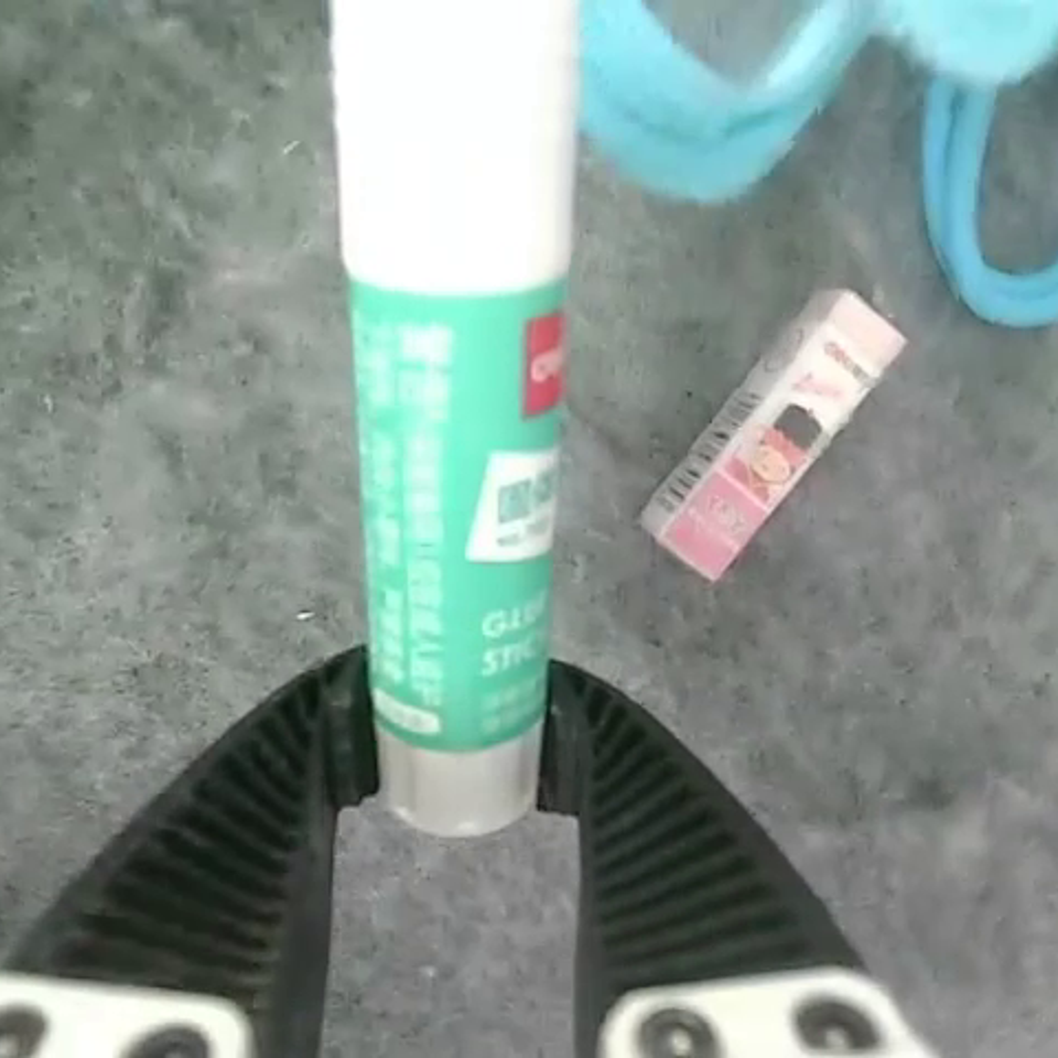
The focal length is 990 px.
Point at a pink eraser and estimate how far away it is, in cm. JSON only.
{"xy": [772, 437], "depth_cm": 18.8}
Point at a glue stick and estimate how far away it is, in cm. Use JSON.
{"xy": [455, 397], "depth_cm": 9.0}
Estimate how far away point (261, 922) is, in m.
0.08
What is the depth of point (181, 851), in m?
0.09
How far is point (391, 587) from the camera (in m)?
0.10
